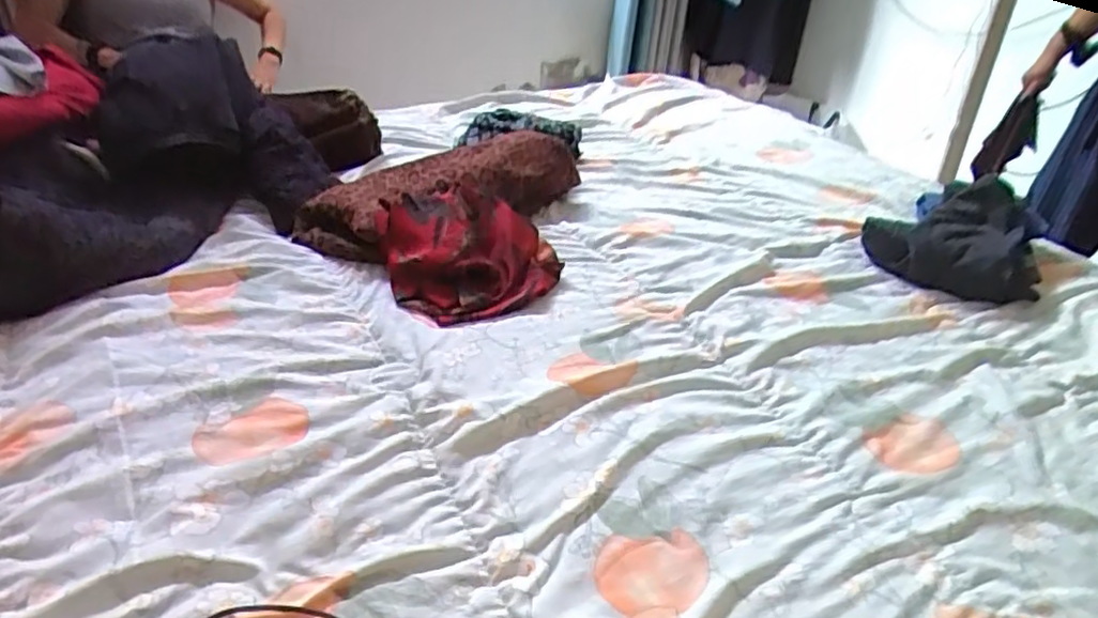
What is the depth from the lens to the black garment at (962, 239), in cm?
112.9
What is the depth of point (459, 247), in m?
0.988
